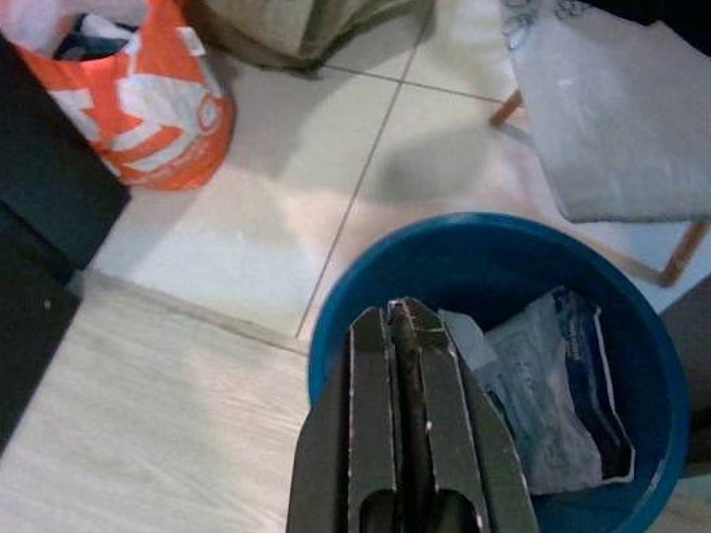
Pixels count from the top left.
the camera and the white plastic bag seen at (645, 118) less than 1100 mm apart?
Yep.
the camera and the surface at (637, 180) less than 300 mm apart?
Nope.
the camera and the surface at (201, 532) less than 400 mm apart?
Nope.
